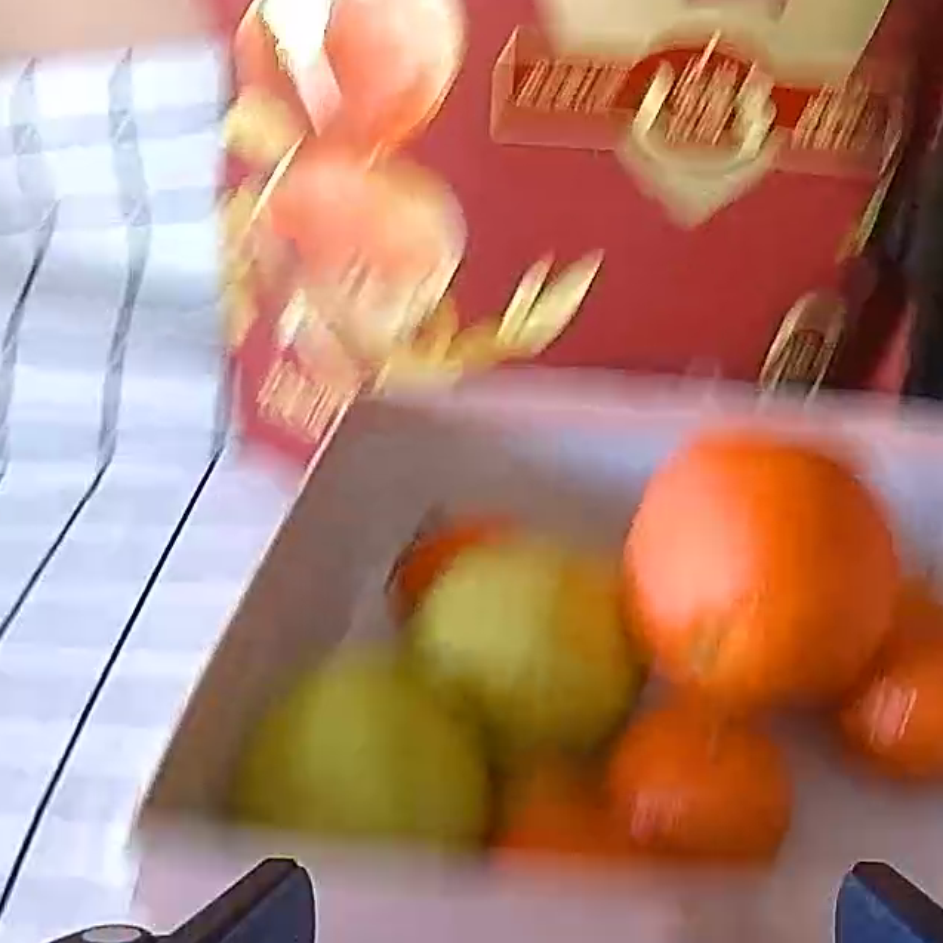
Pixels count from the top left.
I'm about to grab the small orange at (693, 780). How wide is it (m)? 0.042 meters
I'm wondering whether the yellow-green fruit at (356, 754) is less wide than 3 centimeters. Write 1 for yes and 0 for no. 0
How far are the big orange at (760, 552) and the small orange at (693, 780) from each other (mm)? 53 millimeters
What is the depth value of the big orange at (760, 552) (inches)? 9.6 inches
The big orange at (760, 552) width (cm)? 6.6 centimeters
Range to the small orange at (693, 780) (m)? 0.244 meters
